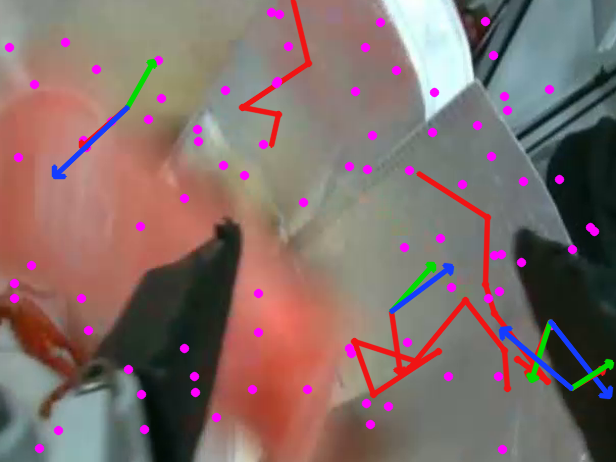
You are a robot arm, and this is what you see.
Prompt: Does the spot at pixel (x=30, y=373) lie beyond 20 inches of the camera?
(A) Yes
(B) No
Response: B

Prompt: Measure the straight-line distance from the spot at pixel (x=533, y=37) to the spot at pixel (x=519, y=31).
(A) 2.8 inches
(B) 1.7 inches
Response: A

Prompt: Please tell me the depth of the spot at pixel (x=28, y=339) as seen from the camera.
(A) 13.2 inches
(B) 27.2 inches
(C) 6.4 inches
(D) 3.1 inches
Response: A

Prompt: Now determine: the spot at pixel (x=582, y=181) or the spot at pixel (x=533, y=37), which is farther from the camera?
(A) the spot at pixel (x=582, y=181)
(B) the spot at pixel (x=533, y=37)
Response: B

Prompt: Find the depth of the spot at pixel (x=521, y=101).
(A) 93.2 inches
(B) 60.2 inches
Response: A

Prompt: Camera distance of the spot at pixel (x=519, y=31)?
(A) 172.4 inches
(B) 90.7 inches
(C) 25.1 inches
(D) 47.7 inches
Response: B

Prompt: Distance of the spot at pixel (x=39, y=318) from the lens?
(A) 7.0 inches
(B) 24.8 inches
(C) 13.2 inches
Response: C

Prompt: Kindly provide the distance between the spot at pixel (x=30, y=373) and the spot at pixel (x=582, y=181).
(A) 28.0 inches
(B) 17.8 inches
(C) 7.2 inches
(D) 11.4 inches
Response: A

